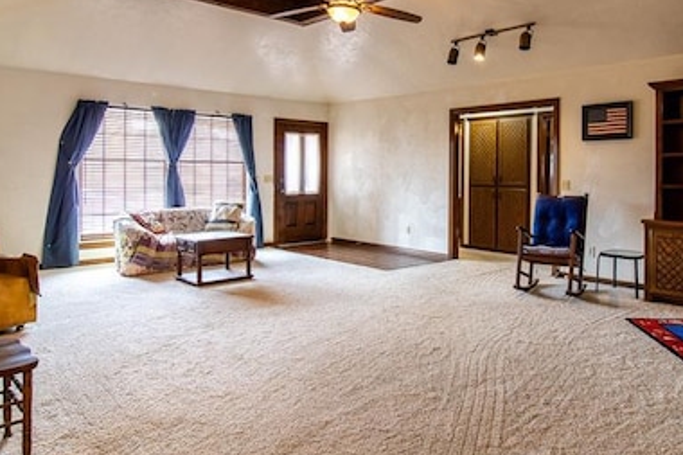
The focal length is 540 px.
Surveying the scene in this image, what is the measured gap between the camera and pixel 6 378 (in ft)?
8.59

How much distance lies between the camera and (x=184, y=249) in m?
6.46

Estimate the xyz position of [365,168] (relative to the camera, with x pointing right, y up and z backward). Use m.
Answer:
(0.44, 1.01, -9.04)

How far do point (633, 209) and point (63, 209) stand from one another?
22.4 feet

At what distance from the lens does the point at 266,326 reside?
178 inches

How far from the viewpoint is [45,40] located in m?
6.44

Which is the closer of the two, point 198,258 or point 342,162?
point 198,258

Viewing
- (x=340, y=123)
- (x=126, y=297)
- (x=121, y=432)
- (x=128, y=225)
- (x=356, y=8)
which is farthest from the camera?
(x=340, y=123)

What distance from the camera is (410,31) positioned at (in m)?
6.36

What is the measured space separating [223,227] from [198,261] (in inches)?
63.8

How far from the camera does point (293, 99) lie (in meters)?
9.19

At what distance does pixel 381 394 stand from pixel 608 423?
1.20 m

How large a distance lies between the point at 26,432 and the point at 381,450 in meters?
1.49

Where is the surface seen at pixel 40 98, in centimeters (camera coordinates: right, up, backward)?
(-367, 162, -705)

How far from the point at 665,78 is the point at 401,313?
3699 mm

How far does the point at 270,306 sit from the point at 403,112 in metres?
4.31

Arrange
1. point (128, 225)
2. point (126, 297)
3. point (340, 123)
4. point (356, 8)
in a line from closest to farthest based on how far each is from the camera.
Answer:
point (356, 8) < point (126, 297) < point (128, 225) < point (340, 123)

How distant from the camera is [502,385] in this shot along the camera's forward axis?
10.6 feet

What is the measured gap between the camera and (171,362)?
3.77m

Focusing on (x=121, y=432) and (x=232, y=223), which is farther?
(x=232, y=223)

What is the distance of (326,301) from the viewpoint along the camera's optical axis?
5319mm

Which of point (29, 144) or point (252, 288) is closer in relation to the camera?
point (252, 288)

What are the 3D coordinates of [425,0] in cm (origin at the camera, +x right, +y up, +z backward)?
(90, 242, -557)
